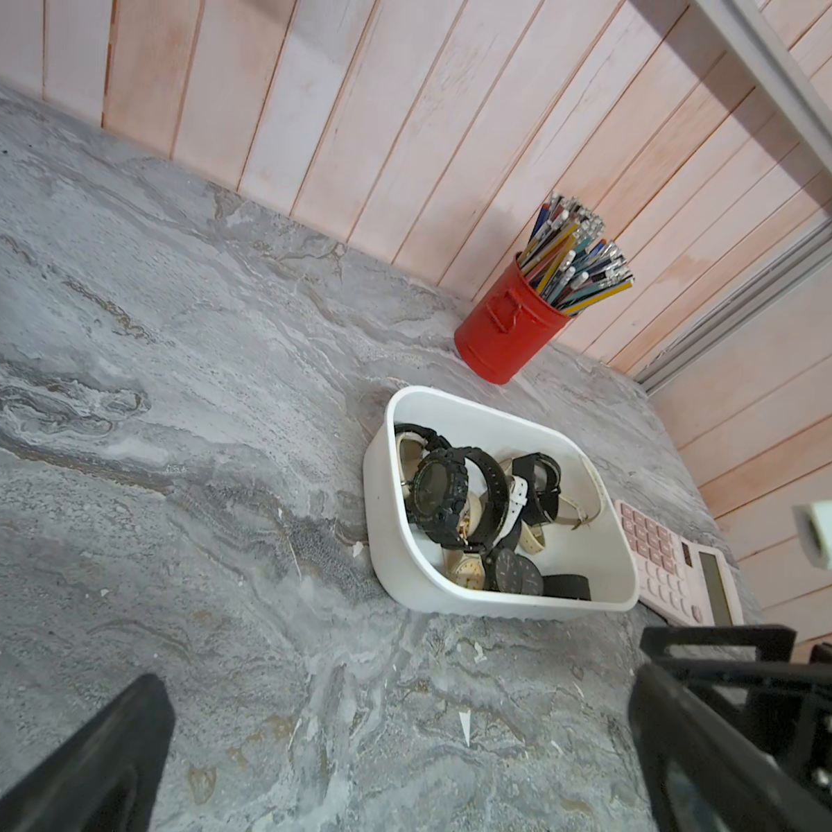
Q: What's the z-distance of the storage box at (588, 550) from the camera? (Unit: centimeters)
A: approx. 42.9 cm
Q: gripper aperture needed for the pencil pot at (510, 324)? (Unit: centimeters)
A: approx. 10.7 cm
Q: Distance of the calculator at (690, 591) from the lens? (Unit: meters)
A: approx. 0.501 m
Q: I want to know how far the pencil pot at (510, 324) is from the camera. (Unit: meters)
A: approx. 0.504 m
